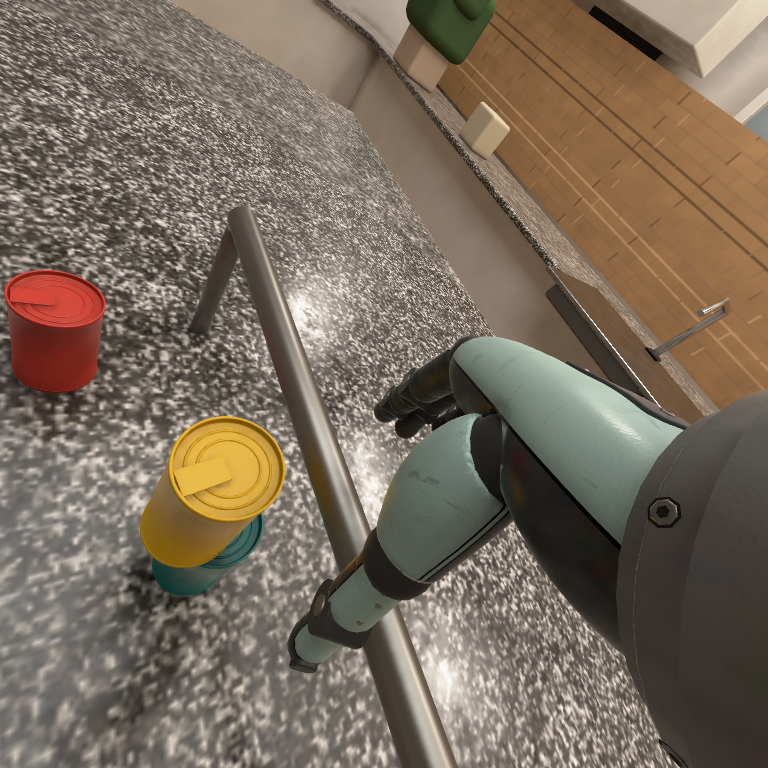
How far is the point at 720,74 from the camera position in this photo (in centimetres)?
219.1

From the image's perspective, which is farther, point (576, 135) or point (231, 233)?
point (576, 135)

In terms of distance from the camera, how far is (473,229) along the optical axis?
87.78 inches

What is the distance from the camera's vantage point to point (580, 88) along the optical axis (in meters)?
2.40

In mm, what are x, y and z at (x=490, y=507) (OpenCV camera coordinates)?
(24, 28, 85)

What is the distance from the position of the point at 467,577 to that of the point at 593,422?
468 millimetres

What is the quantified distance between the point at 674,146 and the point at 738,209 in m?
0.50

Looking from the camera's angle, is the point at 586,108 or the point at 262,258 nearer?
the point at 262,258

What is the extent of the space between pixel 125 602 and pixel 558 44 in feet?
11.71

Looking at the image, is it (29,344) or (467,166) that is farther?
(467,166)

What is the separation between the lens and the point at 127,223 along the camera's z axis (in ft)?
1.57

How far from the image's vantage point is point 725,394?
6.230 feet

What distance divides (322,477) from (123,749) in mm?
214

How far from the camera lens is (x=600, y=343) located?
4.954 feet

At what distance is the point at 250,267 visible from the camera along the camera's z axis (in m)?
0.31

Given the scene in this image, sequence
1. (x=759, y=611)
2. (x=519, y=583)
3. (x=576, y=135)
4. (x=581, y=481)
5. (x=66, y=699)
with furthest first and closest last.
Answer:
(x=576, y=135)
(x=519, y=583)
(x=66, y=699)
(x=581, y=481)
(x=759, y=611)

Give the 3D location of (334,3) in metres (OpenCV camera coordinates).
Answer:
(-0.333, -2.561, 2.501)

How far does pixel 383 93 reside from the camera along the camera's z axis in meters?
2.81

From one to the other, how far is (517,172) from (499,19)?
1.22 m

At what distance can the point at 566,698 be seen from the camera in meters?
0.45

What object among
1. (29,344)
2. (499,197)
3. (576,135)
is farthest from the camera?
(576,135)

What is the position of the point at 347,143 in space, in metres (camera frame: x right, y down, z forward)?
(-0.114, -0.750, 1.158)

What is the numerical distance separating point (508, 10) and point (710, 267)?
244.4 cm
